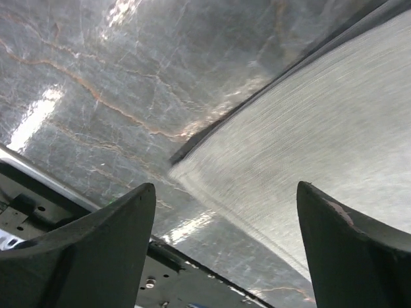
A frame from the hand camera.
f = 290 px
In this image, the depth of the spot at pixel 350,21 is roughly 6.1 in.
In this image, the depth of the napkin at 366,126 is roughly 7.7 in.
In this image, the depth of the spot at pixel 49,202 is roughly 9.9 in.
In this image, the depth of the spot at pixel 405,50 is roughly 6.4 in.
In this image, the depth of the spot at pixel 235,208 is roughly 10.0 in.
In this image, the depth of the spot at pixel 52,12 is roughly 6.5 in.
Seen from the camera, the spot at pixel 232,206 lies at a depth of 10.0 in.
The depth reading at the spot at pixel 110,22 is 6.6 in.
